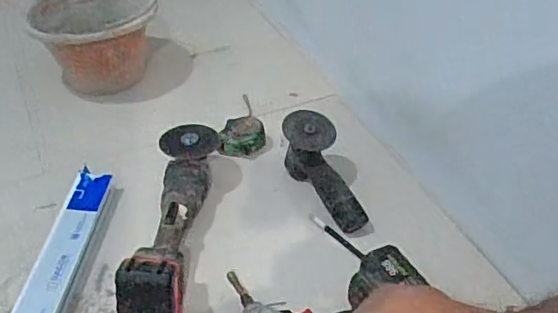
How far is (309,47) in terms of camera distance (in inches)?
47.56

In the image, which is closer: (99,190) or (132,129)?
(99,190)

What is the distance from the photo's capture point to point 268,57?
122.4 centimetres

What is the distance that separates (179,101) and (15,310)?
22.56 inches

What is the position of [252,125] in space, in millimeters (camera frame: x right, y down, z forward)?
(-48, -55, 1041)

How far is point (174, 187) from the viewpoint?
34.87 inches

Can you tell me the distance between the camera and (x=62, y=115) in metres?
1.125

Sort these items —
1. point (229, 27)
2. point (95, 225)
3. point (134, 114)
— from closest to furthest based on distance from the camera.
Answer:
1. point (95, 225)
2. point (134, 114)
3. point (229, 27)

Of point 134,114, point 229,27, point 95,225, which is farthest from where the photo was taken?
point 229,27

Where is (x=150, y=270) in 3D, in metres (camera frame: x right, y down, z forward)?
(-0.165, 0.146, 0.729)

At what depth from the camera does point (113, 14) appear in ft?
3.963

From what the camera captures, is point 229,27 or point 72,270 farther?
point 229,27

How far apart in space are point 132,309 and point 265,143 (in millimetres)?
418

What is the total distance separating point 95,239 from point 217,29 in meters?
0.842

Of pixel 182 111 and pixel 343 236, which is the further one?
pixel 182 111

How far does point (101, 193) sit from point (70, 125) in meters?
0.276

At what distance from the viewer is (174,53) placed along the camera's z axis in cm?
124.9

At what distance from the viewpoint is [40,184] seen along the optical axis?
0.964 meters

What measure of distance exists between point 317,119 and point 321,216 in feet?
0.520

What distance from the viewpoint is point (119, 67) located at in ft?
4.026

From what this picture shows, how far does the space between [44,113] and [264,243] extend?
1.745 feet

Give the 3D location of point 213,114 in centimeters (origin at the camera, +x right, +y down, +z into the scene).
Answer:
(-13.8, -8.8, 121.7)

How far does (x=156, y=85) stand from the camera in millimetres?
1267
